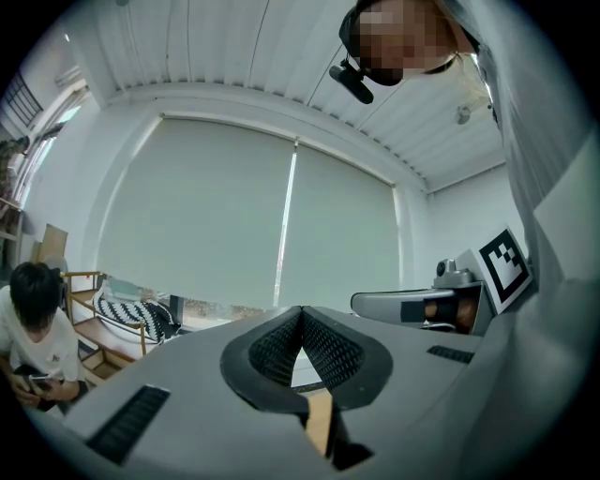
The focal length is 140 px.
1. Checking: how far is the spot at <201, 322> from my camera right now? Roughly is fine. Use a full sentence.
Seen from the camera, the spot at <201, 322> lies at a depth of 4 feet.
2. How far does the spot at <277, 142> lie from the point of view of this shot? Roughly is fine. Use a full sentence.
The spot at <277, 142> sits 5 feet from the camera.
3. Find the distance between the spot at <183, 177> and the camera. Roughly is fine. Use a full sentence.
The spot at <183, 177> sits 4 feet from the camera.
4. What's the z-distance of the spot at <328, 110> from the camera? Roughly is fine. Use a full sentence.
The spot at <328, 110> is at a depth of 5 feet.
